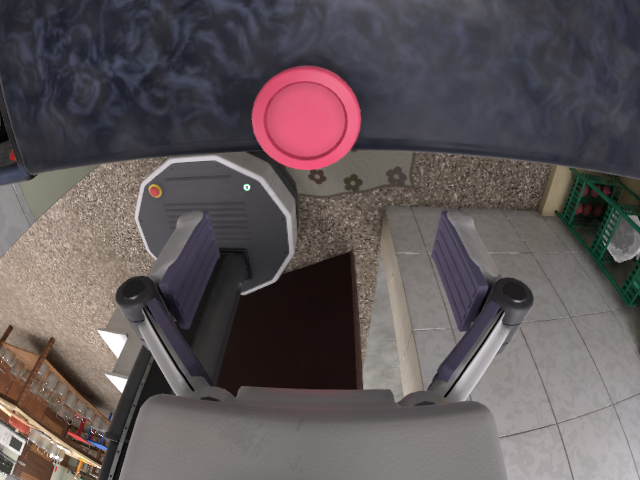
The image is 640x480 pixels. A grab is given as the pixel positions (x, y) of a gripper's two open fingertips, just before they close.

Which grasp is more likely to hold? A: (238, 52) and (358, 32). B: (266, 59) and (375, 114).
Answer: B

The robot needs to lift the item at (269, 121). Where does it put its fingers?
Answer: [[251, 95], [365, 125]]

